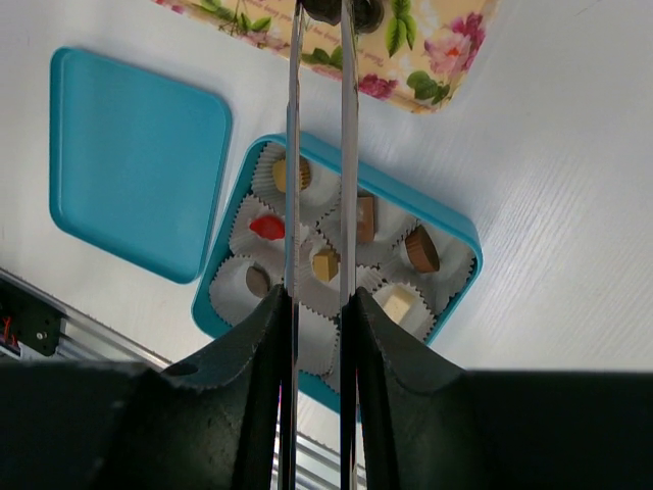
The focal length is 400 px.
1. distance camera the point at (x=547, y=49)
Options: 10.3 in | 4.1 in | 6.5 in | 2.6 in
10.3 in
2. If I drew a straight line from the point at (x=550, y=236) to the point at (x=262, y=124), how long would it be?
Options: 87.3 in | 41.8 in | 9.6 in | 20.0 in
9.6 in
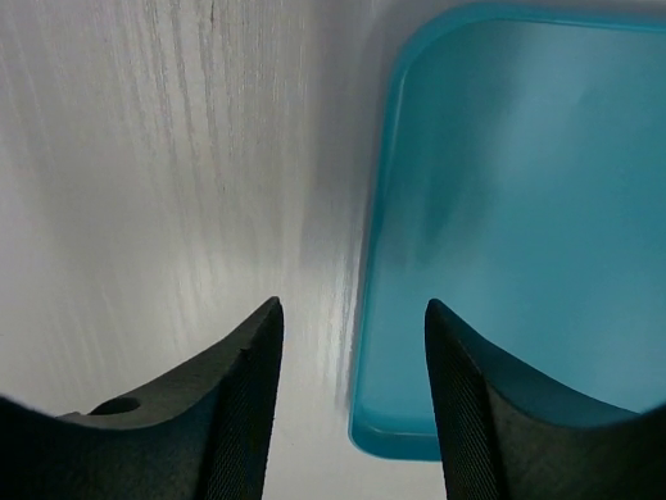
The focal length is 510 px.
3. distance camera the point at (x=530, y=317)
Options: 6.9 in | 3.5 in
6.9 in
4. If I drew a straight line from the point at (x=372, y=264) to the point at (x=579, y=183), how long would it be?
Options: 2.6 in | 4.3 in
2.6 in
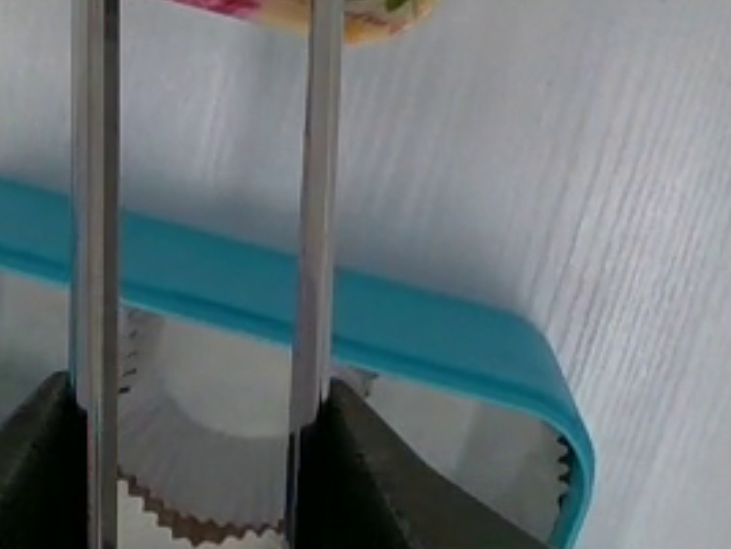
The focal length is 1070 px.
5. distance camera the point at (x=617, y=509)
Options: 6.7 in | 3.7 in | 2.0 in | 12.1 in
12.1 in
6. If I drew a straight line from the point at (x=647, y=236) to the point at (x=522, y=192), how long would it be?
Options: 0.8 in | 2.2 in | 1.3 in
1.3 in
